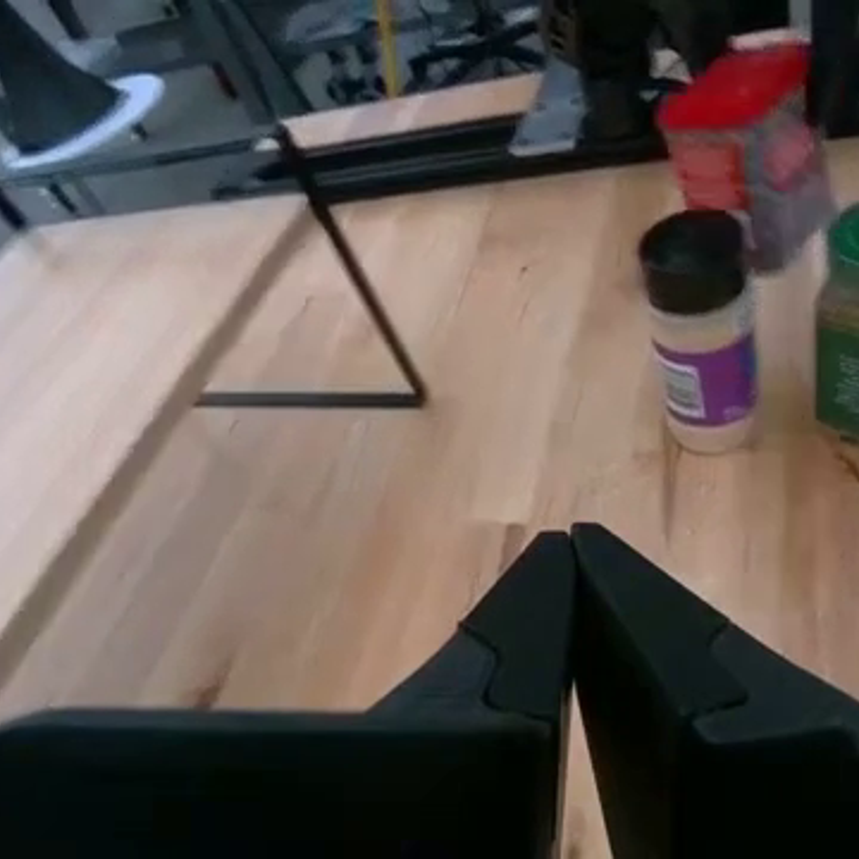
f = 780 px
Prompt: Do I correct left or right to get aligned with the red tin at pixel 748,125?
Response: Right.

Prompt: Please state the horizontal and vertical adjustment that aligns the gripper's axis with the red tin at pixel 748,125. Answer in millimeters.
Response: Right by 88 mm / up by 68 mm.

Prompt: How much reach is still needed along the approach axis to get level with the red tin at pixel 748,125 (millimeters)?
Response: 241 mm.

